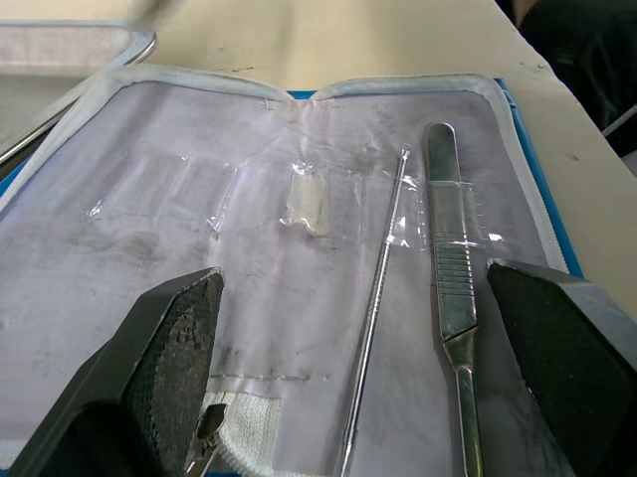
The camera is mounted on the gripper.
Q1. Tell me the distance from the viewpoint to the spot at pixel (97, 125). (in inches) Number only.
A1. 6

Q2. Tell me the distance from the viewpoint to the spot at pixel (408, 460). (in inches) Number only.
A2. 3

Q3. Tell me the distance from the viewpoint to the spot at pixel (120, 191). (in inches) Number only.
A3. 5

